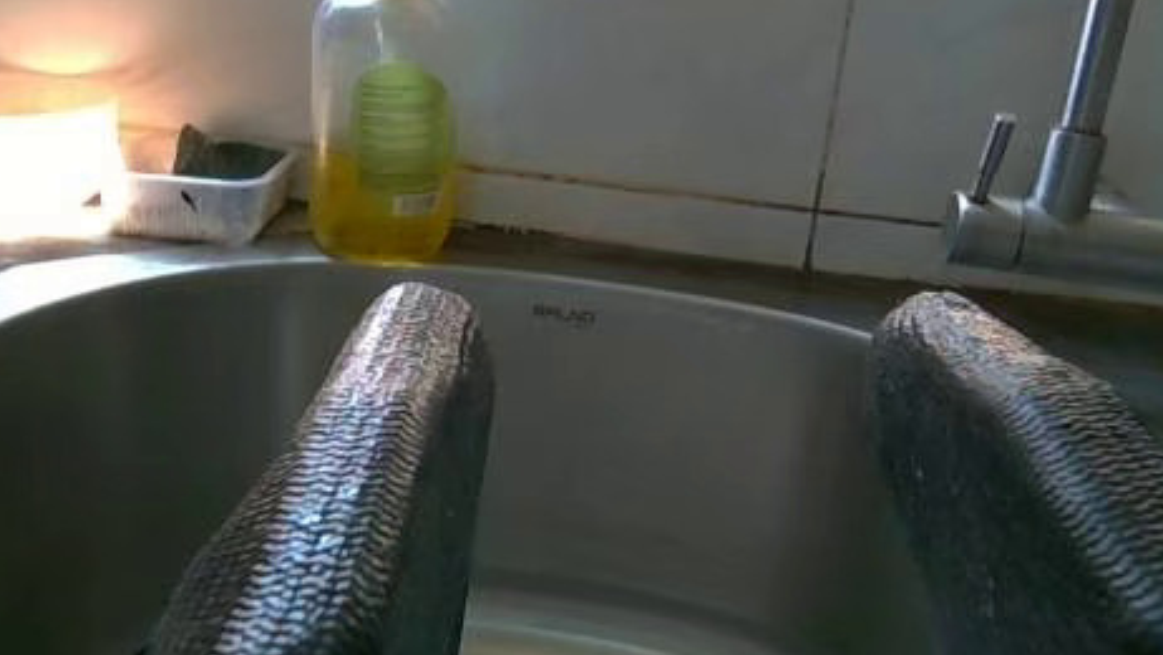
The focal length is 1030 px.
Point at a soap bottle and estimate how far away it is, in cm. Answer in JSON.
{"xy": [381, 117], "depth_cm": 46.0}
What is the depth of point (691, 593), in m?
0.50
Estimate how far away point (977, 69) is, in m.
0.49
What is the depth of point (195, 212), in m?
0.47
